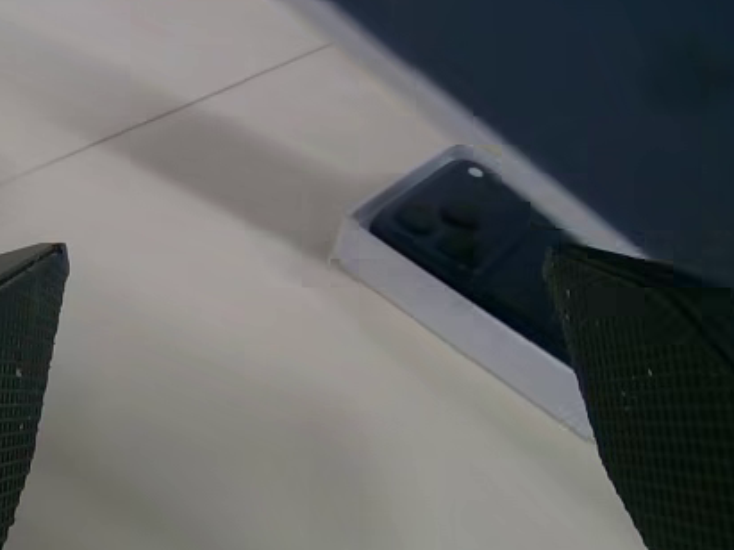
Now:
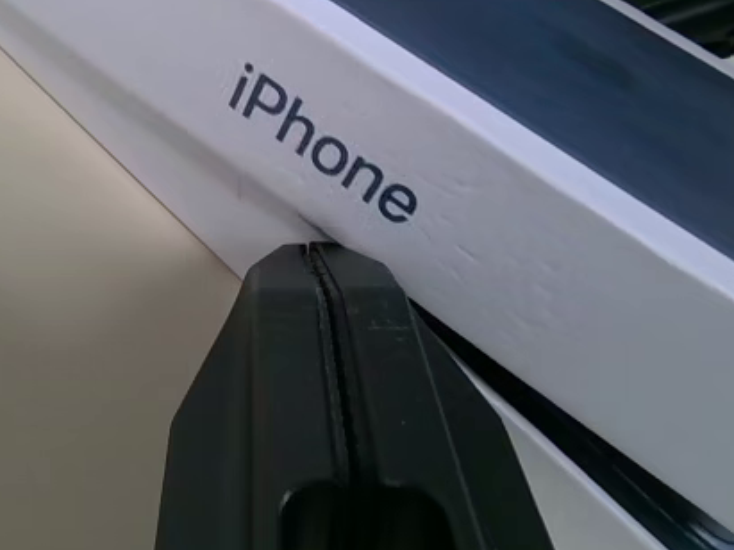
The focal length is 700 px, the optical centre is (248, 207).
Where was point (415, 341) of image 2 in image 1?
on the gripper
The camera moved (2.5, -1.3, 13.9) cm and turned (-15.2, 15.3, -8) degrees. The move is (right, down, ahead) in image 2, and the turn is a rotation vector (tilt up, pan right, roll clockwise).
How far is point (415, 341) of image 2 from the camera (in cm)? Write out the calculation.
Match in image 1: it moves with the camera, so can't triangulate
Estimated depth: about 6.8 cm
